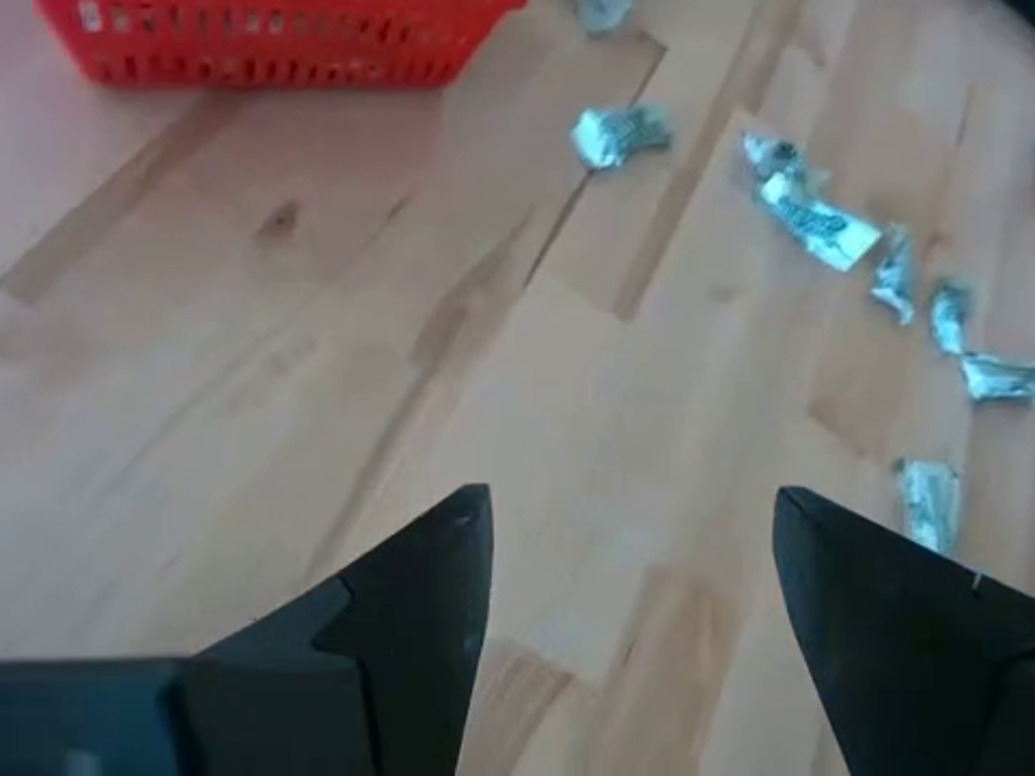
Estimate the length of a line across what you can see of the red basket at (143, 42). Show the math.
True size: about 12.9 cm
Opposite edges: (65, 44), (479, 44)
Size in the image = 479 - 65 = 414 px
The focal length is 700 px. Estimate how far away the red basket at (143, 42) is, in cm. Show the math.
Distance from the camera = focal length * true size / size in the image = 700 * 12.9 / 414 = 21.8 cm
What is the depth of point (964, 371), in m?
0.351
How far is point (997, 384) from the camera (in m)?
0.346
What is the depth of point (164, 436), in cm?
20.4
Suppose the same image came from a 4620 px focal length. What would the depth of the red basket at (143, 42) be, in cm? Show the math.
Distance from the camera = focal length * true size / size in the image = 4620 * 12.9 / 414 = 144.0 cm
